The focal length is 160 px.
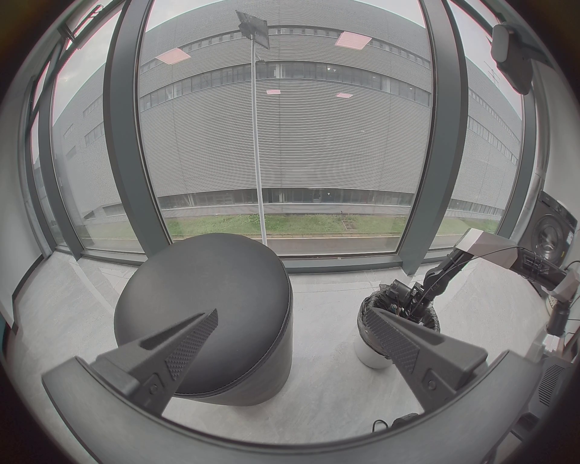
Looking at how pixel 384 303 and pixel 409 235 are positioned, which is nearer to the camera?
pixel 384 303

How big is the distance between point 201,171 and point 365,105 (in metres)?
0.773

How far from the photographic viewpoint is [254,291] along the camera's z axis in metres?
0.219

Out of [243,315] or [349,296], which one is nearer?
[243,315]

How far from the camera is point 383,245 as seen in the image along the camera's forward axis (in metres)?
0.873

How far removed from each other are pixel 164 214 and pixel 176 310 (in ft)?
2.642

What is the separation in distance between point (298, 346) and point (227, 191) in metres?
0.725

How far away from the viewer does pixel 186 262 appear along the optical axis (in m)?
0.255

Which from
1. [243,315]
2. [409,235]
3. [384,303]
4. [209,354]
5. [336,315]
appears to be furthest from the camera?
[409,235]

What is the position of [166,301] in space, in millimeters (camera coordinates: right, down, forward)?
(-188, 104, 188)

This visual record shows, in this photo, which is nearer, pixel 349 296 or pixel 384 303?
pixel 384 303

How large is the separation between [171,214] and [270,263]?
79.1cm

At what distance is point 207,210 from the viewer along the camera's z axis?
0.736 meters

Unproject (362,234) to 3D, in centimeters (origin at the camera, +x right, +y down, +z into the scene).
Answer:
(39.9, 1.0, 83.0)

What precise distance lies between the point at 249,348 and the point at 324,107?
753mm

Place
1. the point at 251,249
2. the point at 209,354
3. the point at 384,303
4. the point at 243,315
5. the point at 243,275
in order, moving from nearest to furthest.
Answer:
the point at 209,354 → the point at 243,315 → the point at 243,275 → the point at 251,249 → the point at 384,303

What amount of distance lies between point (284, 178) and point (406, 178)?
0.617 m

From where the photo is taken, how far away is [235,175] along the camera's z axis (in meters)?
0.654

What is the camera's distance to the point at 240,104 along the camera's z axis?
19.71 inches

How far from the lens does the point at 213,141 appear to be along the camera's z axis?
569mm

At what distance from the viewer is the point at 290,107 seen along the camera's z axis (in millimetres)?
517

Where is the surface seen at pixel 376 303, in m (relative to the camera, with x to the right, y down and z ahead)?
(0.262, 0.216, 0.418)

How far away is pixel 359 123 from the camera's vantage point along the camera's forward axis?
0.544m
